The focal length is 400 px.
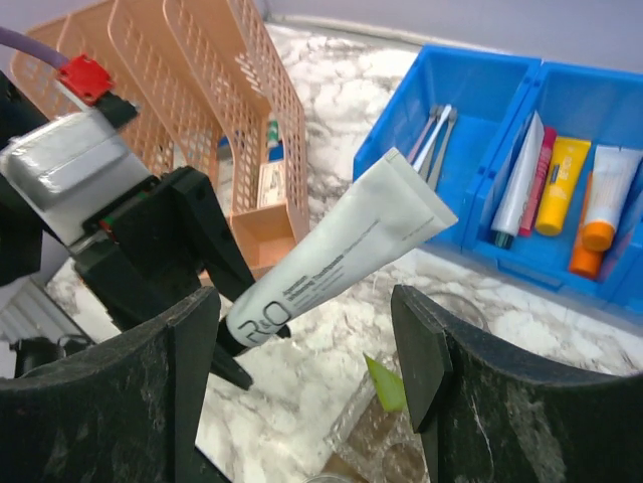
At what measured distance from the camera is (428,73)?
54.9 centimetres

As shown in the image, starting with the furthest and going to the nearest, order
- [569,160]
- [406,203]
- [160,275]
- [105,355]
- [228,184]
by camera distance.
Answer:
[228,184] → [569,160] → [160,275] → [406,203] → [105,355]

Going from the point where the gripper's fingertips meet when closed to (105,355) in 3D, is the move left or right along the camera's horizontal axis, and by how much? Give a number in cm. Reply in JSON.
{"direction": "left", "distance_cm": 3.9}

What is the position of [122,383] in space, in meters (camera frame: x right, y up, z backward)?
(-0.038, -0.026, -0.074)

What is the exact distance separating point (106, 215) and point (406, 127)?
44.2cm

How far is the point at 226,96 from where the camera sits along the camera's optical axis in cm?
59.9

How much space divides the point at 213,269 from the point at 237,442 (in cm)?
32.8

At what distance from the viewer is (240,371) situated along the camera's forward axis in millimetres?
242

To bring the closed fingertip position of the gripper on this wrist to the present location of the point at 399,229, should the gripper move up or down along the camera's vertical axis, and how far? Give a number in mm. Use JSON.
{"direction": "up", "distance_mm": 25}

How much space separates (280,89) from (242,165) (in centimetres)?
12.8

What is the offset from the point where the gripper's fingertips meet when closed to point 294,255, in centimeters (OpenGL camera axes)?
(-0.9, 1.2, -6.4)

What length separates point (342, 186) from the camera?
613mm

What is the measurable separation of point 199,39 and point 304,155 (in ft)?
0.74

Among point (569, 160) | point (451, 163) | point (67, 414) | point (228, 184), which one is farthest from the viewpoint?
point (228, 184)

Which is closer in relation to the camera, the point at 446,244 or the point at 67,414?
the point at 67,414

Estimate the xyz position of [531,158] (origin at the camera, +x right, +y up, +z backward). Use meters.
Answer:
(0.253, 0.103, -0.477)

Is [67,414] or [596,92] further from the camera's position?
[596,92]

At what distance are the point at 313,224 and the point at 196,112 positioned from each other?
0.28 meters

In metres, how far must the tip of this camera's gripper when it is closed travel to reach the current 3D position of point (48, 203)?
0.12

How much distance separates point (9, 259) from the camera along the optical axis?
25.3 centimetres

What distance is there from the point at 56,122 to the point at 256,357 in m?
0.42

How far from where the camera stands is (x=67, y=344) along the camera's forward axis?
0.60 meters

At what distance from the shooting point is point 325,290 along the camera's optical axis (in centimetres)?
21.1

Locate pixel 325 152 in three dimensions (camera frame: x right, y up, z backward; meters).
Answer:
(0.003, 0.150, -0.653)

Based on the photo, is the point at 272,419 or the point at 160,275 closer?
the point at 160,275

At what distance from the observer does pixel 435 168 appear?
1.849 feet

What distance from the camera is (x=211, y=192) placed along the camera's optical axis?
0.785 feet
